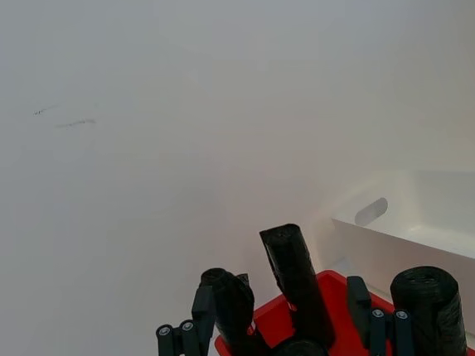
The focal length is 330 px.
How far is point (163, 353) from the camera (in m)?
0.150
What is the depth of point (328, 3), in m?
0.512
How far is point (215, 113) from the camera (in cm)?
45.4
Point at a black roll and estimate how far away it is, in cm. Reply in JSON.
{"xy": [288, 255], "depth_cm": 36.6}
